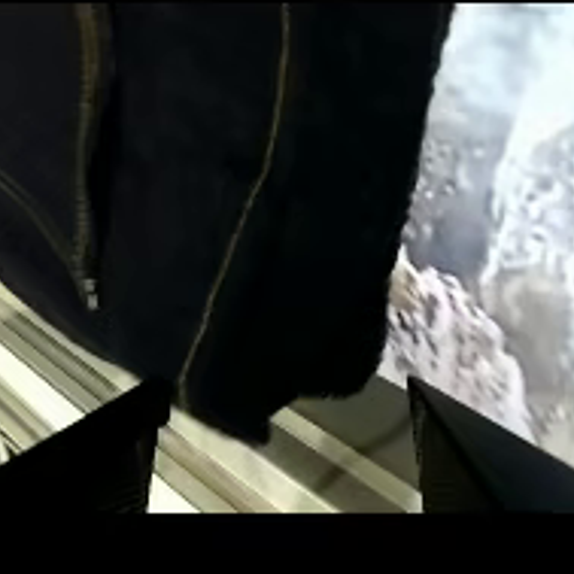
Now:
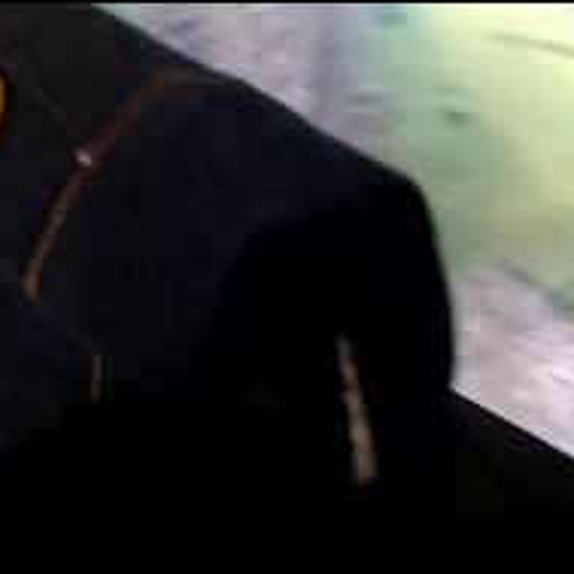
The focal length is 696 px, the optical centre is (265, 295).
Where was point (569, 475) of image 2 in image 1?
on the gripper
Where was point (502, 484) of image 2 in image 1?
on the gripper
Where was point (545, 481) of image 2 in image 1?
on the gripper
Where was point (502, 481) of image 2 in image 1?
on the gripper
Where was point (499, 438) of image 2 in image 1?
on the gripper
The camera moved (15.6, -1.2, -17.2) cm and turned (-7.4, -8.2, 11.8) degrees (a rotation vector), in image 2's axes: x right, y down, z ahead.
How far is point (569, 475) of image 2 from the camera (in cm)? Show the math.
In image 1: it moves with the camera, so can't triangulate
Depth ~ 11.6 cm
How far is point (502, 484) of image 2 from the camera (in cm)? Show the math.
In image 1: it moves with the camera, so can't triangulate
Depth ~ 12.3 cm
